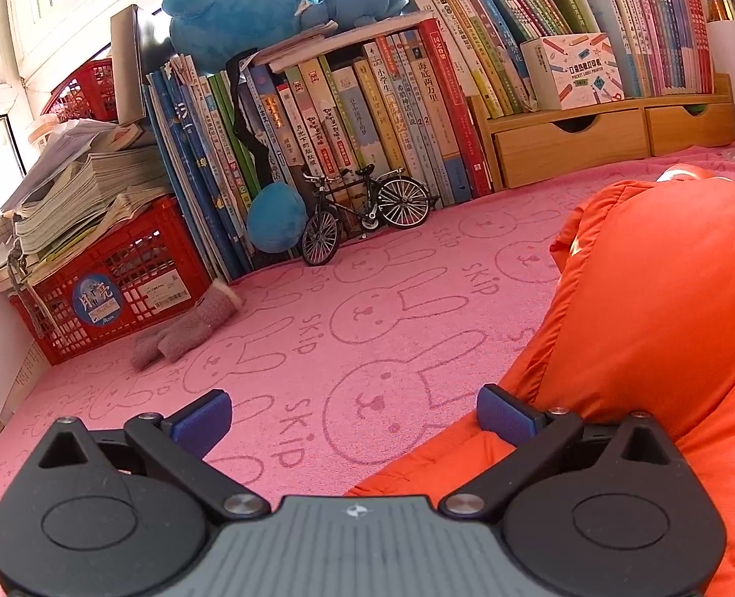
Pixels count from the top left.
Operator: Is the model bicycle at x=363, y=213 out past 75 centimetres from the camera?
Robot: no
Operator: Who's closer to the camera, the red crate at x=115, y=289 or the orange puffer jacket at x=651, y=304?
Robot: the orange puffer jacket
Operator: how far apart the pink rabbit-print blanket at x=358, y=329 and the orange puffer jacket at x=651, y=304
Use centimeters.
Robot: 20.8 centimetres
Operator: distance from camera to the pink rabbit-print blanket at x=358, y=329 (centimeters)?
Robot: 27.4 centimetres
